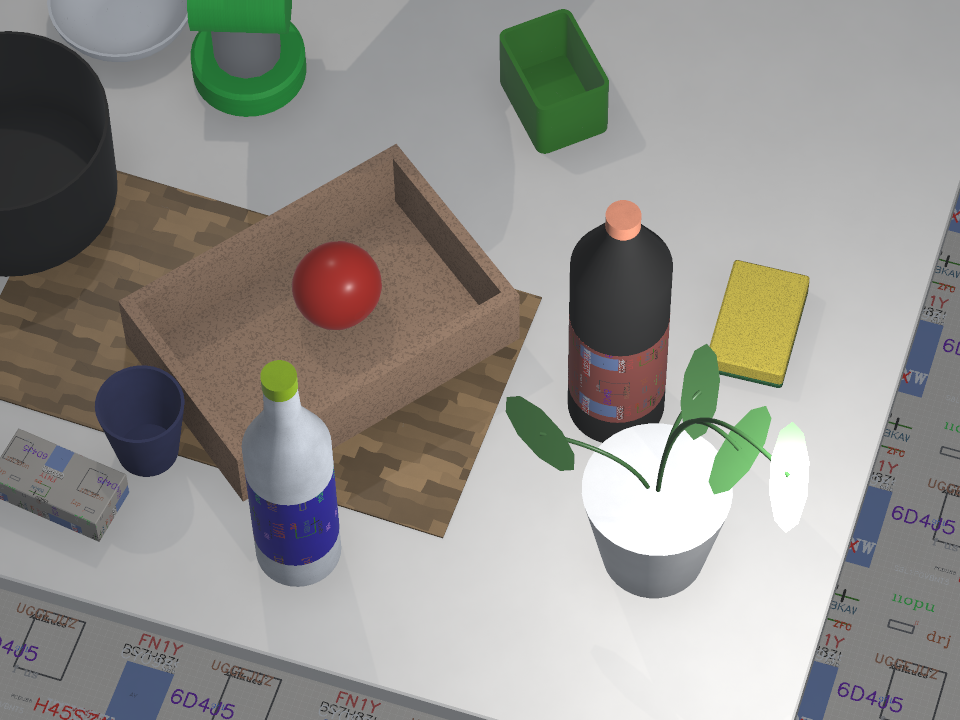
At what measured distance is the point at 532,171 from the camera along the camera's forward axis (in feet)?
11.368

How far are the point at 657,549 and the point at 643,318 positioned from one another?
7.75 inches

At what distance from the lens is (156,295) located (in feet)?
10.871

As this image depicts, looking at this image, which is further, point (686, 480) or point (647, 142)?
point (647, 142)

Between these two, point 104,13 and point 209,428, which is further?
point 104,13

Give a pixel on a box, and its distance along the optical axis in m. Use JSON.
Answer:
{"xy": [61, 485], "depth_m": 3.258}

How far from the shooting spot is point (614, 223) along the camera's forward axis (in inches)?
120.61

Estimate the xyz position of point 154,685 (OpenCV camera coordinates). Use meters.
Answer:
(-0.374, 0.374, 4.223)

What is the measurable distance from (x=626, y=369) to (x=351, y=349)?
0.294 m

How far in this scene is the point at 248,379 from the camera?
334.5 centimetres

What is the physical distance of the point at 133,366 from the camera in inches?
128.38

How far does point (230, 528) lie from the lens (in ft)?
10.738

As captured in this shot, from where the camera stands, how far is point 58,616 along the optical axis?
168.11 inches

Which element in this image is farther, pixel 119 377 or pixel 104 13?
pixel 104 13

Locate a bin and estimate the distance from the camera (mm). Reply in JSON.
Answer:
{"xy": [554, 81], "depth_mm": 3514}

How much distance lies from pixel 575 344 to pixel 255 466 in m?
0.315

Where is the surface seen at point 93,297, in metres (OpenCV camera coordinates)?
(-0.357, -0.058, 3.396)

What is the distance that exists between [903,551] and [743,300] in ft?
3.329

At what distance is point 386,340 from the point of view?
3365 millimetres
